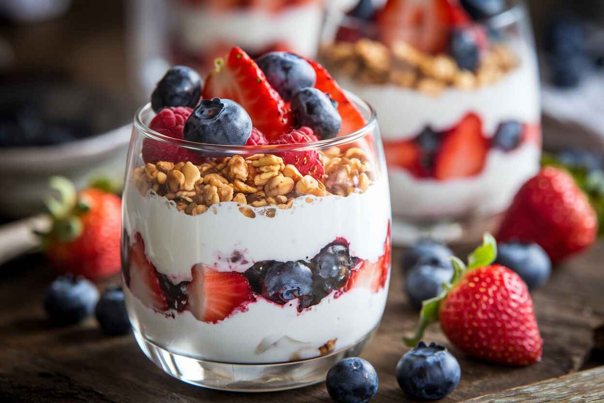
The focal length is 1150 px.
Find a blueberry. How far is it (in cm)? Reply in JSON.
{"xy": [218, 123], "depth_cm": 32.3}
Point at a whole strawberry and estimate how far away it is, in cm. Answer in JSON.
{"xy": [486, 311], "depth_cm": 37.0}
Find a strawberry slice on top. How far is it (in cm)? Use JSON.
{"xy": [249, 92], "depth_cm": 33.9}
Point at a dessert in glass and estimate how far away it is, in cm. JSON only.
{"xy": [255, 224], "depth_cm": 32.2}
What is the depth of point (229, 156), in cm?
32.4
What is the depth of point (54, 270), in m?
0.45
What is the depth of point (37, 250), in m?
0.46
